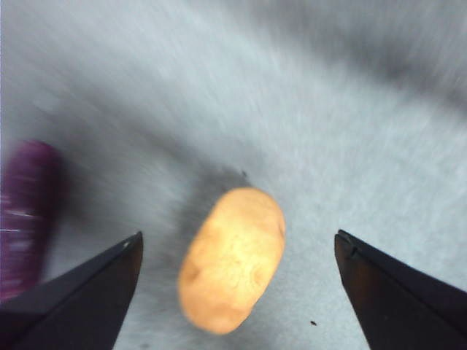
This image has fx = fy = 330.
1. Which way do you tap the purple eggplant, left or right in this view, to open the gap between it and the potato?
Left.
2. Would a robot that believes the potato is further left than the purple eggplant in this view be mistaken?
Yes.
